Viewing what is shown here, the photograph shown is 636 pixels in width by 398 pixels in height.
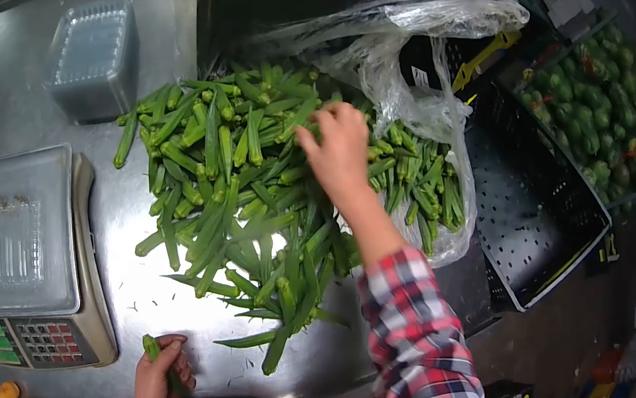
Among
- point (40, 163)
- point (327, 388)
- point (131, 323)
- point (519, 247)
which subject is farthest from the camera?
point (519, 247)

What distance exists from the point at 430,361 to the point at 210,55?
546 millimetres

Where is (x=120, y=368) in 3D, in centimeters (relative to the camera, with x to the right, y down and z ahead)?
(-30.2, 27.1, 35.9)

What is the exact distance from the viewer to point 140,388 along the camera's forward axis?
0.277m

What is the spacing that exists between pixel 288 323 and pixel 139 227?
280 millimetres

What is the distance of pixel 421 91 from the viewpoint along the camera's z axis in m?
0.604

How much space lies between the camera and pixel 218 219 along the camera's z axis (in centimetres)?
42.4

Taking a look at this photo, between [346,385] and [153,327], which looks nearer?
[153,327]

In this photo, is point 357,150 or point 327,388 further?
point 327,388

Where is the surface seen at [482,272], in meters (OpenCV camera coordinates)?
(0.390, 0.172, 0.642)

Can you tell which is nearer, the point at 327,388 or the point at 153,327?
the point at 153,327

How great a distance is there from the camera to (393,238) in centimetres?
35.9

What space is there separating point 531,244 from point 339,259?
79.0cm

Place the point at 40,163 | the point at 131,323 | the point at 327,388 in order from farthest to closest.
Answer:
the point at 327,388, the point at 131,323, the point at 40,163

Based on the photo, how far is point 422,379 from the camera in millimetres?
248

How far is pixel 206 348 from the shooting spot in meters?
0.426

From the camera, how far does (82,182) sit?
0.368 m

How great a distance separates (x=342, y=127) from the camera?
14.87 inches

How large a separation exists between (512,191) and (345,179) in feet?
2.664

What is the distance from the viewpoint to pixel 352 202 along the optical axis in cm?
36.3

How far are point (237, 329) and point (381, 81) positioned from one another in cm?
45.8

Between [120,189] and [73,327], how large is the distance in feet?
0.804

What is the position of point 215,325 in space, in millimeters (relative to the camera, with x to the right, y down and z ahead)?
(-157, 200, 439)
